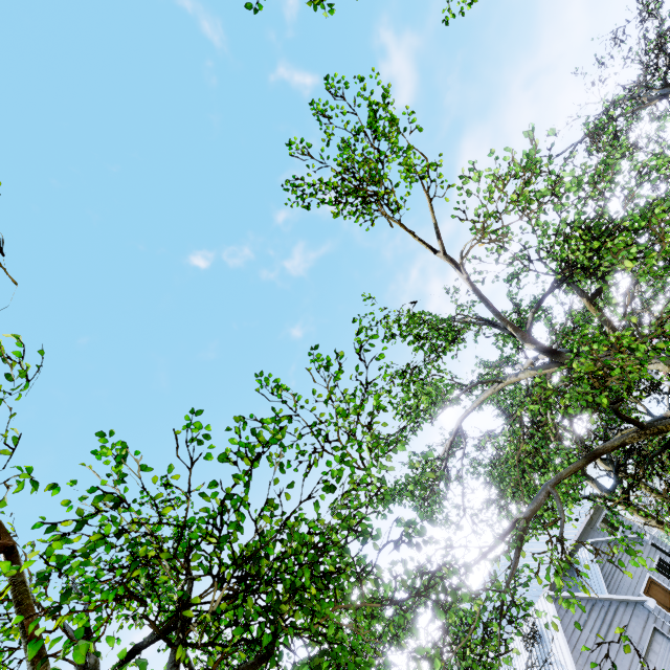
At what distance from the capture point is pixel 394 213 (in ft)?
32.0

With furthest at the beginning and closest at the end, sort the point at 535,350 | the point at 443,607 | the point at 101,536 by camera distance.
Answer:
the point at 535,350
the point at 443,607
the point at 101,536

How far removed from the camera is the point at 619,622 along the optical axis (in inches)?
607

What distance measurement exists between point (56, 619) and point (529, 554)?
32401 millimetres

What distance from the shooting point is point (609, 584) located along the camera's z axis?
20844mm

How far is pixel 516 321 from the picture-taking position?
15070 millimetres

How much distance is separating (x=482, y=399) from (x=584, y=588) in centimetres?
757

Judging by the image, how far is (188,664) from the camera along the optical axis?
9.76 metres

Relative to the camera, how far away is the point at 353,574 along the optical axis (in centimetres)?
624

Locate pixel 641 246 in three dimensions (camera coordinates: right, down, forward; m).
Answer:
(4.46, -1.29, 4.88)

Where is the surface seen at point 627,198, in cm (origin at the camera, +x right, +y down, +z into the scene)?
(806, -376, 923)

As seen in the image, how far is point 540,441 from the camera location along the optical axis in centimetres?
972

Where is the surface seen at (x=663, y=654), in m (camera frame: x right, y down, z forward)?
(14.27, 13.91, 14.57)

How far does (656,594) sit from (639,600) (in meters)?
7.62

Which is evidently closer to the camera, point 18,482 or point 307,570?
point 18,482

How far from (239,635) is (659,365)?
400 inches

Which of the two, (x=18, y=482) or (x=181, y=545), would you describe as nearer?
(x=18, y=482)

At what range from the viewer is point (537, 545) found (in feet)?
89.7

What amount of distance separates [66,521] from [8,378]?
2034mm

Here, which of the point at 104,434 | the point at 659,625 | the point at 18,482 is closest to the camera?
the point at 18,482

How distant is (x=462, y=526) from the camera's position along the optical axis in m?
11.0

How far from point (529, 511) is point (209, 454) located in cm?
735

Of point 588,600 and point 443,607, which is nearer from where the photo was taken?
point 443,607
